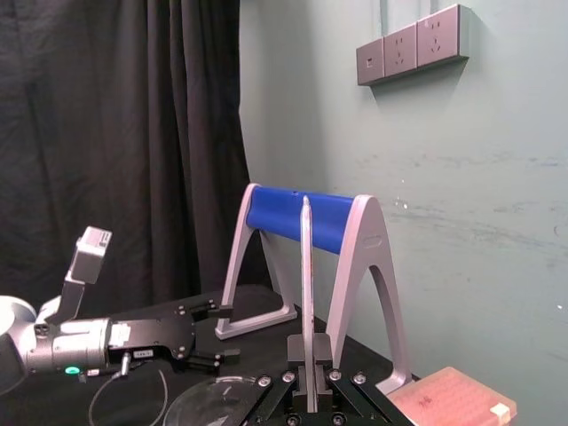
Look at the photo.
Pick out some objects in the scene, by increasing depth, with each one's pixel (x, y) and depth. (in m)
clear glass bowl: [209, 402], 0.319 m
blue and white rack: [353, 229], 0.386 m
wall power socket: [442, 36], 0.635 m
wall power socket: [399, 46], 0.718 m
black curtain: [121, 117], 1.128 m

